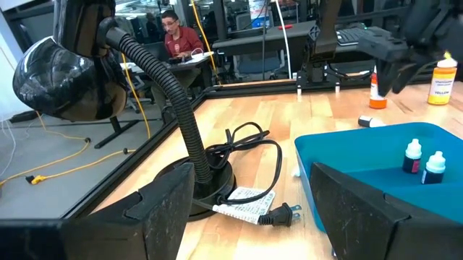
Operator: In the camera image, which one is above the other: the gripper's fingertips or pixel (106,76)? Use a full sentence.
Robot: Pixel (106,76) appears above the gripper's fingertips in the camera image.
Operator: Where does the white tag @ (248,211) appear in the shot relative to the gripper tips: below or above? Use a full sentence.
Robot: The white tag @ (248,211) appears below the gripper tips in the shot.
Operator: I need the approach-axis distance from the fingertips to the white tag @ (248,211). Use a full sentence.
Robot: Along where the gripper points, the separation between its tips and the white tag @ (248,211) is 134 millimetres.
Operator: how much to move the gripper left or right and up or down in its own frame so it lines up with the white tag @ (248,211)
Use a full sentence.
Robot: To center the white tag @ (248,211) on the tool axis, the gripper moves 7 millimetres right and 129 millimetres down.
